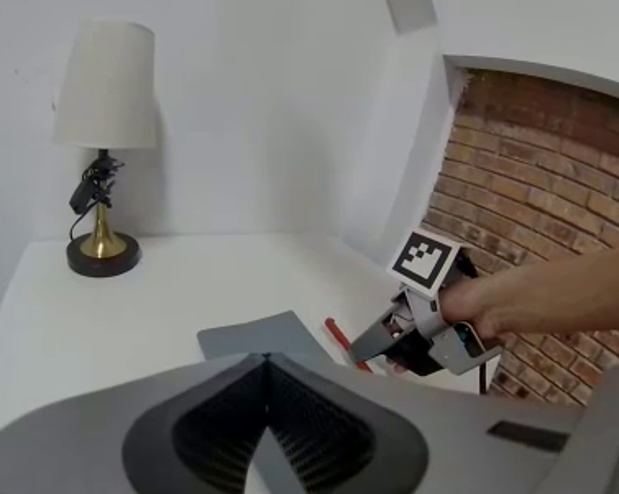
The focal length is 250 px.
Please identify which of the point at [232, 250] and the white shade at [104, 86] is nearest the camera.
The white shade at [104, 86]
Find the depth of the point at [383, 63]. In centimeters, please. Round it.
70 cm
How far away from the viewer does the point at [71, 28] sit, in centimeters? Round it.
20 cm
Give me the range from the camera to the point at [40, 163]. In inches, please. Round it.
11 in
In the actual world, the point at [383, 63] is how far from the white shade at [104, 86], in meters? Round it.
0.82 m
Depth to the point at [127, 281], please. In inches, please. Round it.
13 in
